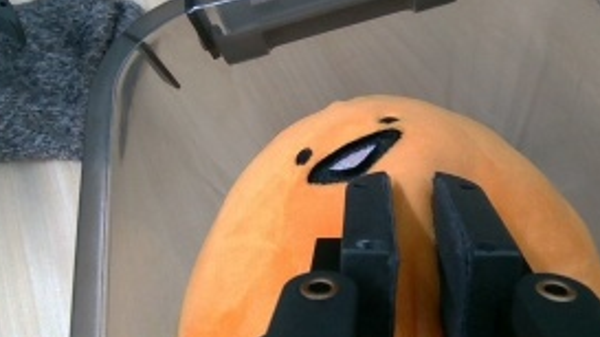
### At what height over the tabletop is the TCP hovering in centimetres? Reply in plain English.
I'd estimate 13.5 cm.

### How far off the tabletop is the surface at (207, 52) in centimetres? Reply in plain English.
It's 11.3 cm up.

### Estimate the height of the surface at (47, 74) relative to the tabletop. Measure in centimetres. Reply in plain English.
Its height is 2.8 cm.

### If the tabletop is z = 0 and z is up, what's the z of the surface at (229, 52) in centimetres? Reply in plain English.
It's 10.9 cm up.

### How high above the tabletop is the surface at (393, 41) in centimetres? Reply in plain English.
Its height is 0.0 cm.

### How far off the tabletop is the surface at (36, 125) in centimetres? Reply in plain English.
Its height is 2.1 cm.

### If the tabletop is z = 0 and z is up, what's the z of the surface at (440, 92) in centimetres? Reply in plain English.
Its height is 0.0 cm.

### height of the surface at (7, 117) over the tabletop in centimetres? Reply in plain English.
It's 2.8 cm up.

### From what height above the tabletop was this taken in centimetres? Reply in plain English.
It's 23.9 cm up.

